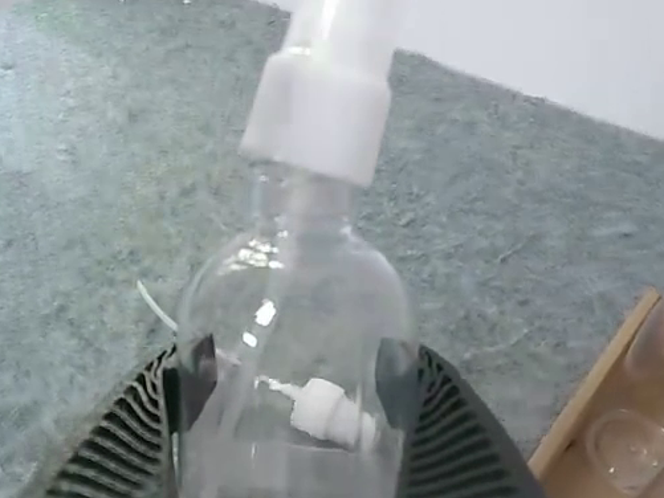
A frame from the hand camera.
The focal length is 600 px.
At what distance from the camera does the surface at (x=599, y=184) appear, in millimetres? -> 362 millimetres
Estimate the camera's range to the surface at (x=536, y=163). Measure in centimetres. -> 37.5 centimetres
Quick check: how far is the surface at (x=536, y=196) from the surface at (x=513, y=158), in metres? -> 0.036 metres
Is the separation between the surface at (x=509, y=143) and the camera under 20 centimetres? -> no
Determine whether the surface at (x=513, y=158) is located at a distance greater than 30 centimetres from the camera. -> yes
